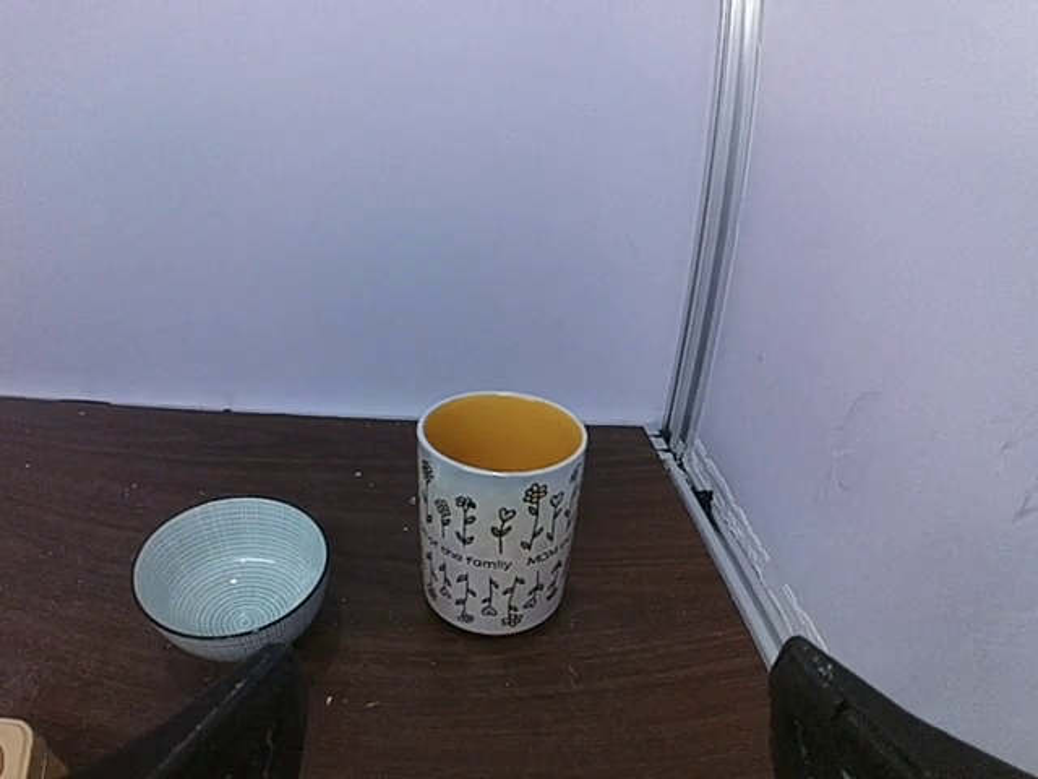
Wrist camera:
Moving sideways, through which edge could the teal bowl @ <232, 575> leave the frame after the shorter trip: left or right?
=> left
If the teal bowl @ <232, 575> had to be moved to sit on the centre marker, should it go right or left?
=> right
